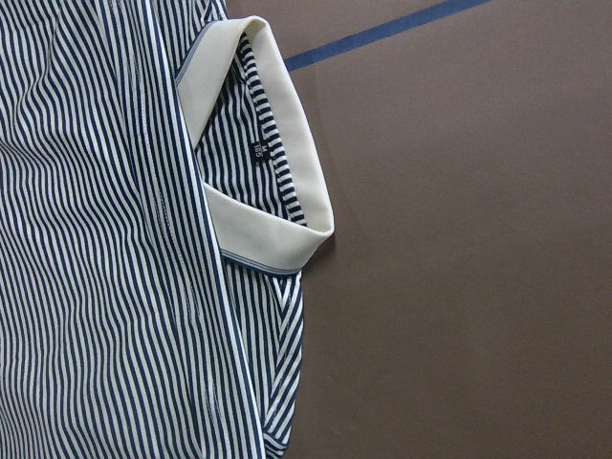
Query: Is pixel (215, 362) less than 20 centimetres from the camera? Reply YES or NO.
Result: NO
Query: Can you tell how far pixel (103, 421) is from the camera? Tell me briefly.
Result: About 31.9 centimetres from the camera.
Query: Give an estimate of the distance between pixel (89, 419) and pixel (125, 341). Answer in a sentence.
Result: I'd say 6.2 centimetres.
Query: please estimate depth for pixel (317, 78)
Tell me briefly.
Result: 30.8 centimetres.
